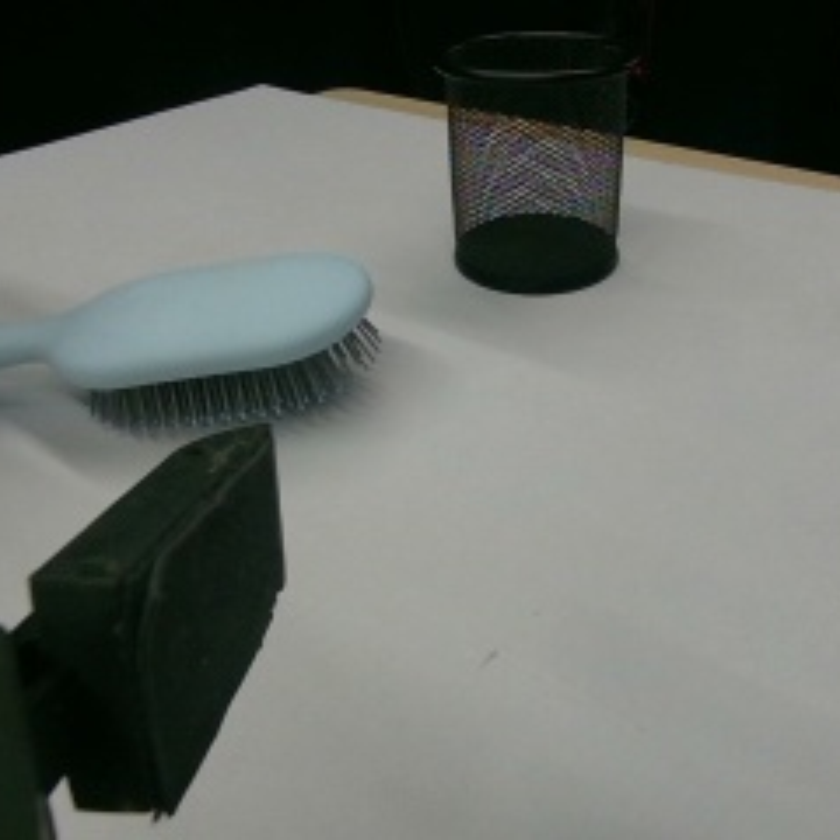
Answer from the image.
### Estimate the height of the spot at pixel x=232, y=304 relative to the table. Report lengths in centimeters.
3.9

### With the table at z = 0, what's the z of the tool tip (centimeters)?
9.6

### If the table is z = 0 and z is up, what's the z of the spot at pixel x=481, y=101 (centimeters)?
8.5

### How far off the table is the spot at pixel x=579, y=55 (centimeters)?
9.1

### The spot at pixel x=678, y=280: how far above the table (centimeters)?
0.0

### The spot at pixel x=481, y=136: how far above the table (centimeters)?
7.1

